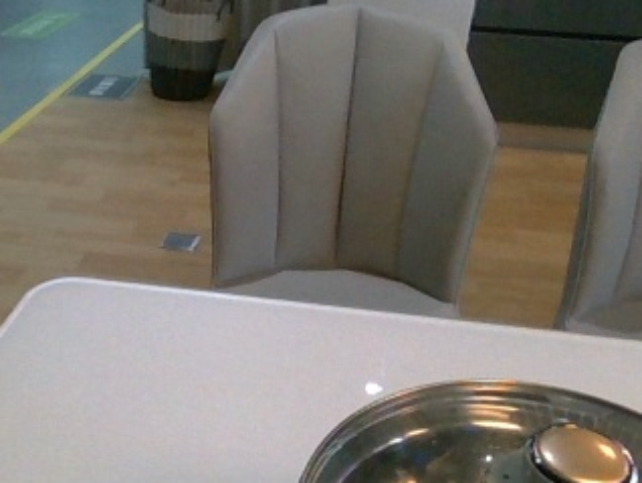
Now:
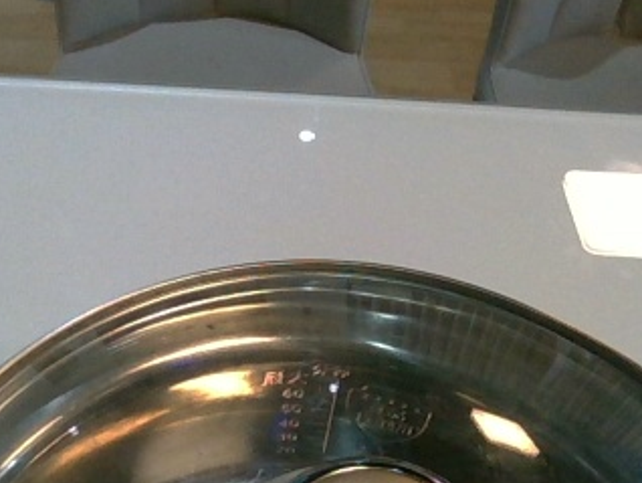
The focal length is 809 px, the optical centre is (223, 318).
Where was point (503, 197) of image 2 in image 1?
[592, 394]
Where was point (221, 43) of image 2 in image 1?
[341, 288]
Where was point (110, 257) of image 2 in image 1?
[316, 413]
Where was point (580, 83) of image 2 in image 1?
[641, 337]
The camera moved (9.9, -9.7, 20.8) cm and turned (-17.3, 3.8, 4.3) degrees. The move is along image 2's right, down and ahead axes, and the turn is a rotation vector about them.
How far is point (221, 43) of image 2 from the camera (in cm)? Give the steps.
In image 1: (341, 288)
Lens distortion: small
With the camera's turn undone = (341, 288) rotated by (17.3, -3.8, -4.3) degrees = (280, 27)
Parallax in x = 280 - 221 = 59 px
Pixels from centre = 280 - 223 = 57 px
Depth = (focal length * move right - pixels from centre * move ahead) / parallax = (809 * 9.9 - 57 * 20.8) / 59 = (8009.1 - 1185.6) / 59 = 6823.5 / 59 = 115.7 cm
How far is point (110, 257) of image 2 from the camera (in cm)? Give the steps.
In image 1: (316, 413)
Lens distortion: small
With the camera's turn undone = (316, 413) rotated by (17.3, -3.8, -4.3) degrees = (260, 162)
Parallax in x = 260 - 110 = 150 px
Pixels from centre = 260 - 223 = 37 px
Depth = (focal length * move right - pixels from centre * move ahead) / parallax = (809 * 9.9 - 37 * 20.8) / 150 = (8009.1 - 769.6) / 150 = 7239.5 / 150 = 48.3 cm
